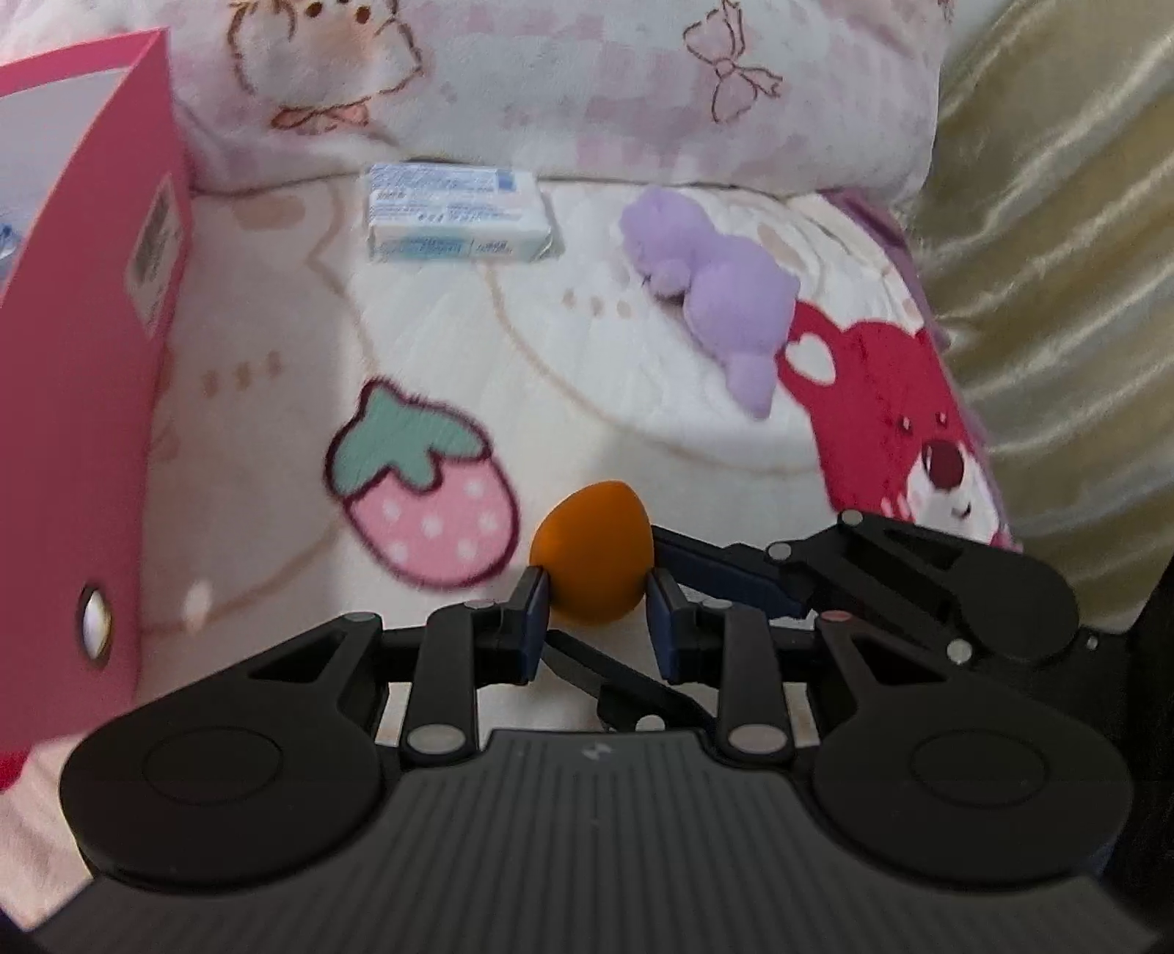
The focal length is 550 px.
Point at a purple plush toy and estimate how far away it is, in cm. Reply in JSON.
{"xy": [739, 299], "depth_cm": 23.6}
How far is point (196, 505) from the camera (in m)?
0.153
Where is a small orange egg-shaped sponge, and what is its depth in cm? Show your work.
Position in the image: (593, 544)
Edge pixels: (568, 497), (626, 613)
Apparent size = sqrt((626 - 568)**2 + (613 - 497)**2) = 130 px
True size ~ 3.8 cm
Depth = focal length * true size / apparent size = 550 * 3.8 / 130 = 16.1 cm
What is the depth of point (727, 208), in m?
0.309
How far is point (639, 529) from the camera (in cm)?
15.4
